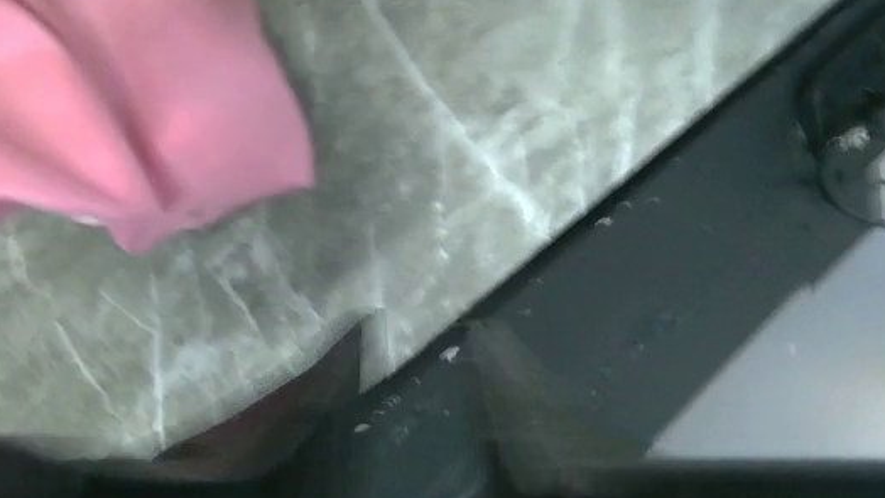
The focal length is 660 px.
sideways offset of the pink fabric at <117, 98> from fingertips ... left 6.6 cm
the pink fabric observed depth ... 14.3 cm
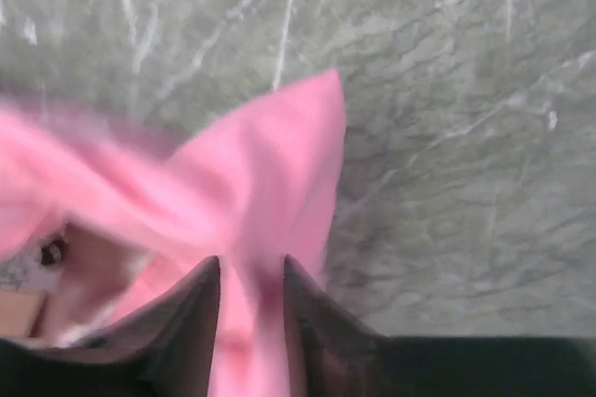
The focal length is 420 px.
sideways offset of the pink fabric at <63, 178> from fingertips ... left 12.3 cm
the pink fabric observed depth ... 26.4 cm
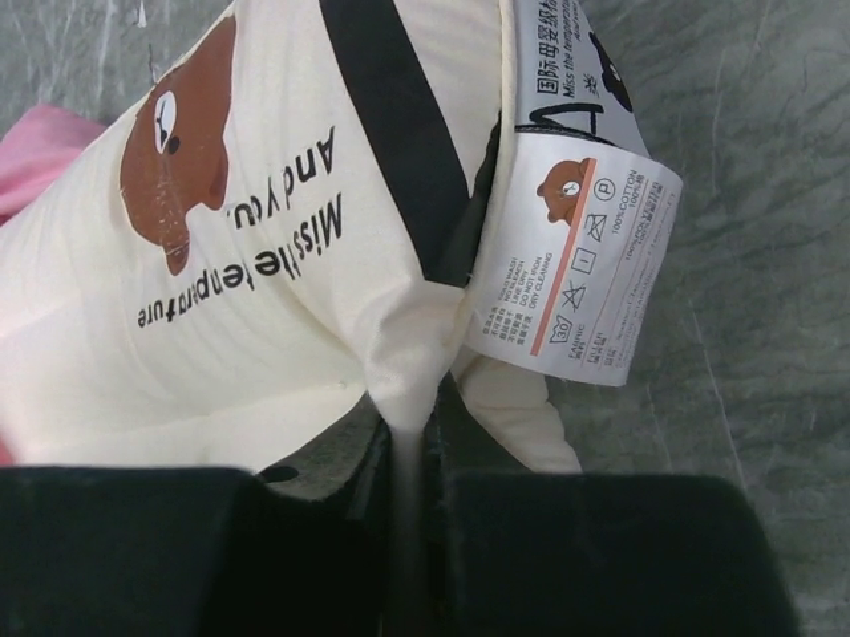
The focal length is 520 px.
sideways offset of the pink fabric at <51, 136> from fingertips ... left 24.0 cm
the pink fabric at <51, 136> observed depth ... 32.7 cm
